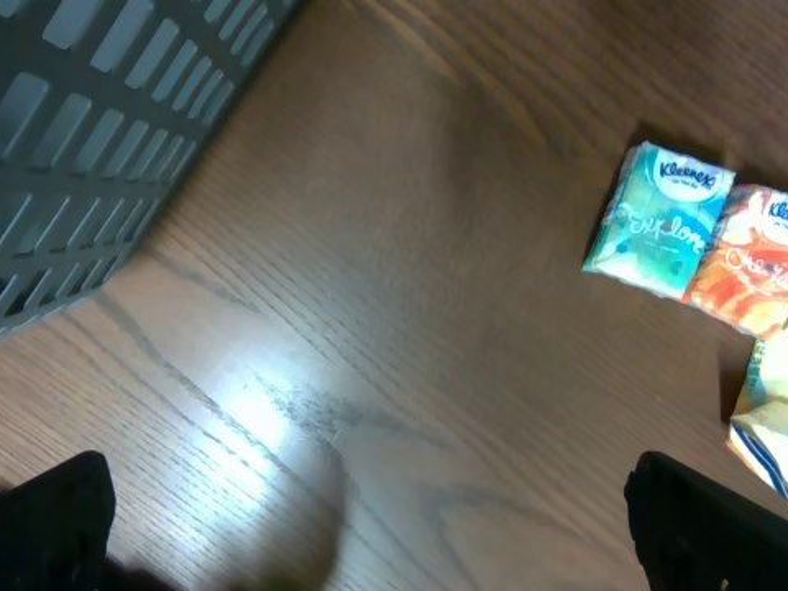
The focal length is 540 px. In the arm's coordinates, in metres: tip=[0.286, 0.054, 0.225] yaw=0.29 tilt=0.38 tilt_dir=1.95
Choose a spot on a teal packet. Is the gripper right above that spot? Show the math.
Teal packet: pixel (673, 189)
Going straight down, the gripper lands at: (376, 323)
Offset right in the picture ≈ 0.158 m
Offset up in the picture ≈ 0.077 m
Picture right, in the arm's axes = (cos(yaw), sin(yaw)) = (cos(0.29), sin(0.29)) = (0.958, 0.286)
Picture up, in the arm's axes = (-sin(yaw), cos(yaw)) = (-0.286, 0.958)
Move = offset right × picture right + offset up × picture up = 0.158 × (0.958, 0.286) + 0.077 × (-0.286, 0.958) = (0.129, 0.119) m
New position = tip + move = (0.286, 0.054) + (0.129, 0.119) = (0.415, 0.173) m
Distance to move = √(0.129² + 0.119²) = 0.176 m
Lined up (within 0.02 m)? 0.176 ≥ 0.02, so no
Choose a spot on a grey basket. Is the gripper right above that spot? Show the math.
Grey basket: pixel (30, 109)
Going straight down, the gripper lands at: (376, 323)
Offset right in the picture ≈ -0.098 m
Offset up in the picture ≈ 0.082 m
Picture right, in the arm's axes = (cos(yaw), sin(yaw)) = (cos(0.29), sin(0.29)) = (0.958, 0.286)
Picture up, in the arm's axes = (-sin(yaw), cos(yaw)) = (-0.286, 0.958)
Move = offset right × picture right + offset up × picture up = -0.098 × (0.958, 0.286) + 0.082 × (-0.286, 0.958) = (-0.117, 0.051) m
New position = tip + move = (0.286, 0.054) + (-0.117, 0.051) = (0.169, 0.105) m
Distance to move = √((-0.117)² + 0.051²) = 0.128 m
Lined up (within 0.02 m)? 0.128 ≥ 0.02, so no
